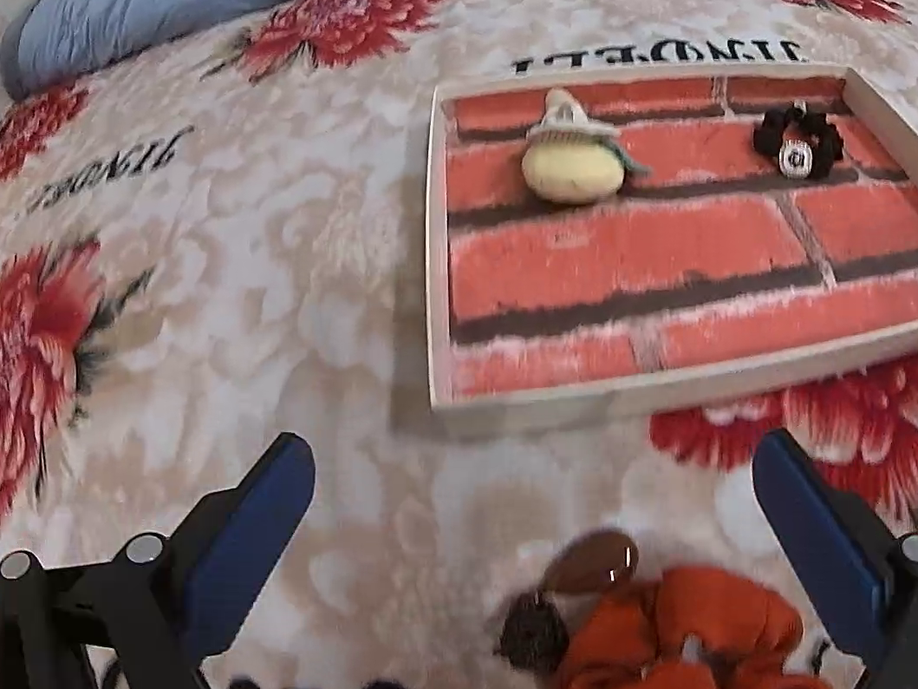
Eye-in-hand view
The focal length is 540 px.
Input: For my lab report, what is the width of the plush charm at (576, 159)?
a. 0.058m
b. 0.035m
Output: a
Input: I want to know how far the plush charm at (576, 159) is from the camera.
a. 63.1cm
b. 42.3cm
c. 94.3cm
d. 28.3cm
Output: d
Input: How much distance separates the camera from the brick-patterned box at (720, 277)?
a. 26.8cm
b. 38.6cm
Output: a
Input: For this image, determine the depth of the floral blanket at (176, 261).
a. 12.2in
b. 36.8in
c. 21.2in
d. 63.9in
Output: a
